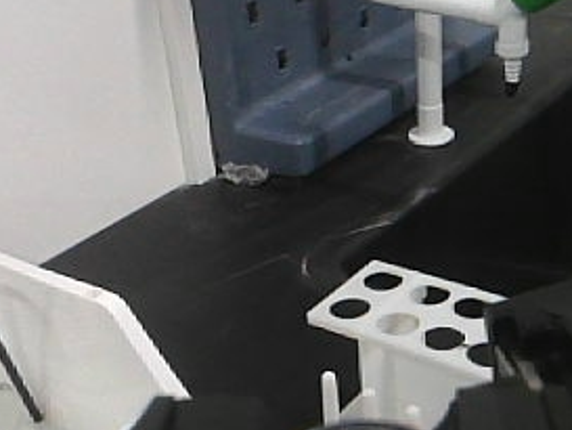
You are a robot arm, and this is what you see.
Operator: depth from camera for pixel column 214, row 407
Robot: Estimated at 11.8 centimeters.
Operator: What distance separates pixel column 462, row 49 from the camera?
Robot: It's 108.2 centimeters away.
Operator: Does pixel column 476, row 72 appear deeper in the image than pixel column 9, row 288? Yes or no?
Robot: yes
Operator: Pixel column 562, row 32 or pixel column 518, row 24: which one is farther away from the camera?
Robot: I think pixel column 562, row 32.
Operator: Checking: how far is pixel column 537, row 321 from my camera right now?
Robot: Approximately 28.0 centimeters.
